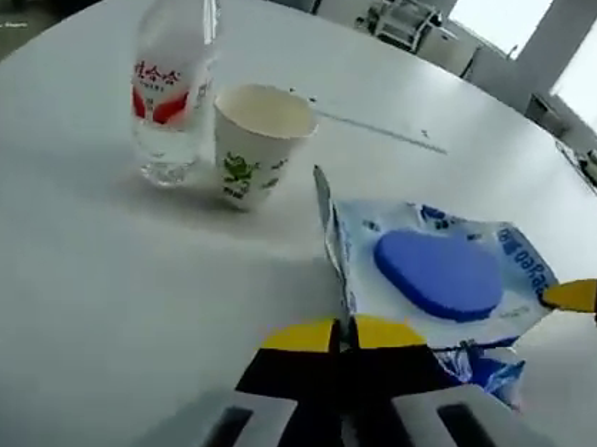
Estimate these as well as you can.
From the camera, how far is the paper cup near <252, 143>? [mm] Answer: 183 millimetres
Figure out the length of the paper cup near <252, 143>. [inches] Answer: 3.5 inches
